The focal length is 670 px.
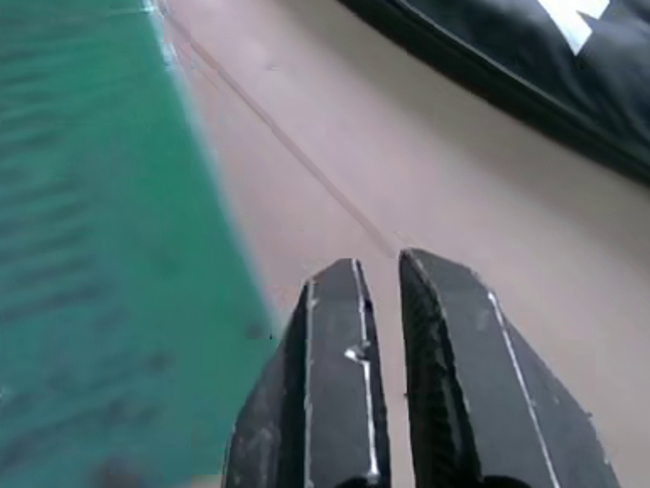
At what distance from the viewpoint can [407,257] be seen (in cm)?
9.2

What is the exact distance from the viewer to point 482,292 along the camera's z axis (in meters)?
0.08

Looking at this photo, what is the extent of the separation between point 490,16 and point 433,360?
0.19m

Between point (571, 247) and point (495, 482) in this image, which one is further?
point (571, 247)

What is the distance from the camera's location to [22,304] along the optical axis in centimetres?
13.9

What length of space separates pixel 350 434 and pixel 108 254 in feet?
0.32

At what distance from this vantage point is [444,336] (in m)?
0.07

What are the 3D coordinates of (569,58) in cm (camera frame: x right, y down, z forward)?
(8.6, -6.5, 23.1)

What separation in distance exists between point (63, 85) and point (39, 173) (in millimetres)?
26

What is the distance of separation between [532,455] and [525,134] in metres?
0.20

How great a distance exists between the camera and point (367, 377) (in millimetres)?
70

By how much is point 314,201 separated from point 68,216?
0.09m

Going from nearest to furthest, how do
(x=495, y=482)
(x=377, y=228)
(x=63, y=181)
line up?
(x=495, y=482) → (x=63, y=181) → (x=377, y=228)

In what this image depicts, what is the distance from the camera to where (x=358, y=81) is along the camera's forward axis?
0.784ft

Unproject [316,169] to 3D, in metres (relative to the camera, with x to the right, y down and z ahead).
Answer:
(-0.003, -0.025, 0.219)

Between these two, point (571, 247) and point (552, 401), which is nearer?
point (552, 401)

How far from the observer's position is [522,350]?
7.3 cm

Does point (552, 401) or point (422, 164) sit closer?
point (552, 401)

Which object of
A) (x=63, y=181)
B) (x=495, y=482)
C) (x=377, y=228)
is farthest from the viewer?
(x=377, y=228)

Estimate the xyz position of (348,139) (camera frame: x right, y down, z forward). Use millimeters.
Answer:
(8, -36, 228)

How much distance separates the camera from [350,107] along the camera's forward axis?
0.766 feet

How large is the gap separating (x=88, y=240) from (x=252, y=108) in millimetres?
93

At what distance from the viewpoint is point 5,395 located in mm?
129
